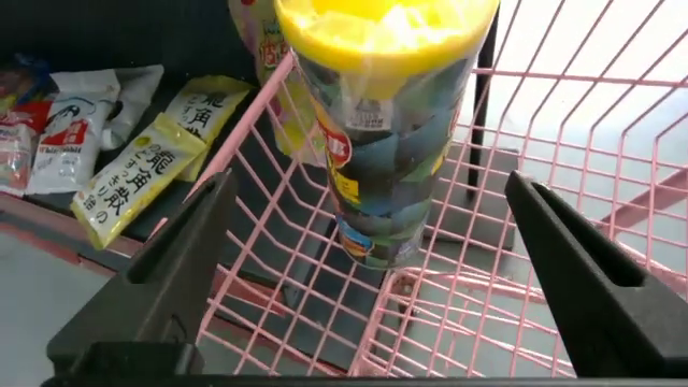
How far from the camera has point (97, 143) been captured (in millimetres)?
558

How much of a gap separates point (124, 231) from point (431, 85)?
49.8cm

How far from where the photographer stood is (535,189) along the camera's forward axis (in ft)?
0.350

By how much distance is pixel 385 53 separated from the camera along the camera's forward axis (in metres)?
0.096

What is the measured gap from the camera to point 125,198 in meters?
0.481

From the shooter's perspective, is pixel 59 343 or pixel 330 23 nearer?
pixel 59 343

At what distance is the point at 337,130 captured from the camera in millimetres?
133

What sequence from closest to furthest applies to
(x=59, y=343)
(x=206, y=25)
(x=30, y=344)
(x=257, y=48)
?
(x=59, y=343)
(x=257, y=48)
(x=206, y=25)
(x=30, y=344)

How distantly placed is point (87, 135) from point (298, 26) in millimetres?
594

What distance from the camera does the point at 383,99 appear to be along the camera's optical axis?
0.111m

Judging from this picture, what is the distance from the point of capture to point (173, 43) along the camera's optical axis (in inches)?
22.35

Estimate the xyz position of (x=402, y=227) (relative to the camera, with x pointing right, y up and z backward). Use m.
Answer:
(0.035, -0.018, -0.201)

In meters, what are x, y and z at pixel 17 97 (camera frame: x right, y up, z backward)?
(-0.625, 0.190, -0.687)

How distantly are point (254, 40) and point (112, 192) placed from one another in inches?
11.60

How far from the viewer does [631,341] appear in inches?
2.62

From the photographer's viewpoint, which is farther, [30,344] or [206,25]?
[30,344]

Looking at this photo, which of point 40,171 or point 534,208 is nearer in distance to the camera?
point 534,208

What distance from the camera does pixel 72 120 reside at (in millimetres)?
573

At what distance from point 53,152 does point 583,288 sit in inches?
28.05

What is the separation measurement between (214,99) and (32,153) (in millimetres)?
336

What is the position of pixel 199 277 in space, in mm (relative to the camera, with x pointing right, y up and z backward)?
(-37, -21, -92)

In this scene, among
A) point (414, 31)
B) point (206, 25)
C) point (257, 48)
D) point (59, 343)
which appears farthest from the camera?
point (206, 25)

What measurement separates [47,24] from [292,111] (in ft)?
1.923
